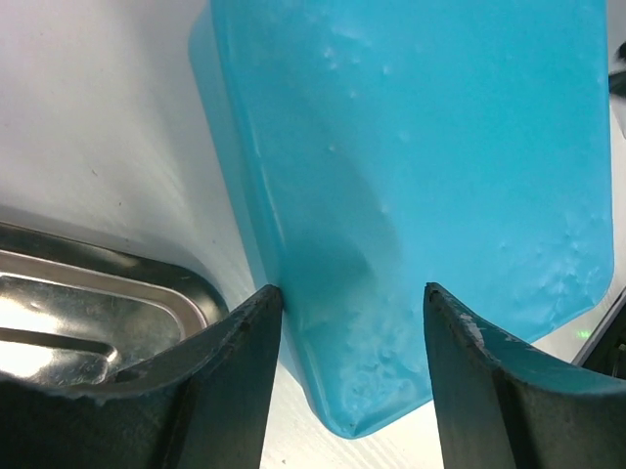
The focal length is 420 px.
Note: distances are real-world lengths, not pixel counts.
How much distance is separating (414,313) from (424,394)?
3.5 cm

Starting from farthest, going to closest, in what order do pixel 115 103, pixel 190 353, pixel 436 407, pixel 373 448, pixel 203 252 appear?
pixel 373 448 > pixel 203 252 > pixel 115 103 > pixel 436 407 > pixel 190 353

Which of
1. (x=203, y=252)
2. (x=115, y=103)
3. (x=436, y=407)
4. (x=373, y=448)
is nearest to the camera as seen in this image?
(x=436, y=407)

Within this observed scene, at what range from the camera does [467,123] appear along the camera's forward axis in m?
0.15

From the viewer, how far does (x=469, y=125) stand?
14.7cm

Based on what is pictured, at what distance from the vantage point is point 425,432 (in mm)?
274

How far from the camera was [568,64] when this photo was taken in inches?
6.39

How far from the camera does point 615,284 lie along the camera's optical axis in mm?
346

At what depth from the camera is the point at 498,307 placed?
175 millimetres

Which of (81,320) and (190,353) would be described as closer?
(190,353)

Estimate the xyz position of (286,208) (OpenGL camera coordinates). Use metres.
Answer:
(-0.008, 0.008, -0.127)

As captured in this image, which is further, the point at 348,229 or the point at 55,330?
the point at 55,330

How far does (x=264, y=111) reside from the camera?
12.1 centimetres

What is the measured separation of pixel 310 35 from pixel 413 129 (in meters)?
0.04

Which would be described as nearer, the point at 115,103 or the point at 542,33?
the point at 542,33

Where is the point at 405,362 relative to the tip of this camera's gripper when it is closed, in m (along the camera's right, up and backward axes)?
(0.021, -0.029, -0.006)

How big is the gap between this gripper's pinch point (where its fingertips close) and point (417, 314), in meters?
0.03

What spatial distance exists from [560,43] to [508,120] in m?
0.04

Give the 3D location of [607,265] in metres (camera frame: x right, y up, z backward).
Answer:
(0.161, -0.017, -0.214)

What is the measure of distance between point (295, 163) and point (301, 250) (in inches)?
1.04

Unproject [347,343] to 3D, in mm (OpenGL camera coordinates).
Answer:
(12, -37, -143)

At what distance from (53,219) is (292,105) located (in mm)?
109

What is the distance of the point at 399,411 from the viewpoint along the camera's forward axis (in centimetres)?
15.7

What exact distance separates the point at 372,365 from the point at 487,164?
86 mm

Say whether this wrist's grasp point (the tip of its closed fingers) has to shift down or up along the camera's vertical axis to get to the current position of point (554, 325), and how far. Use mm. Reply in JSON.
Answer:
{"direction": "down", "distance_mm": 28}

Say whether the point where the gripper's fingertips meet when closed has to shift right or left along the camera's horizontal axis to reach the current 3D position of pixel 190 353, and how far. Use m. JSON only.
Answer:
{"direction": "left", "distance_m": 0.038}

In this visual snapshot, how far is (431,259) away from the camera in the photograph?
0.15 metres
